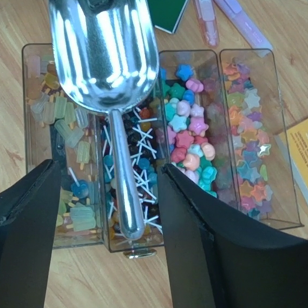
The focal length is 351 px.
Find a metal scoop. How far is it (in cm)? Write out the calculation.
Pixel: (101, 42)
Edge pixels: (67, 94), (157, 77)
Span in the image = √((157 - 67)² + (94 - 77)²) = 92 px
Real span ≈ 5.4 cm
Depth = focal length · real span / span in the image = 351 · 5.4 / 92 = 20.6 cm
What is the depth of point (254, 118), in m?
0.47
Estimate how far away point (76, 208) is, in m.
0.42
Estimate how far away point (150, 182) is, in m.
0.44
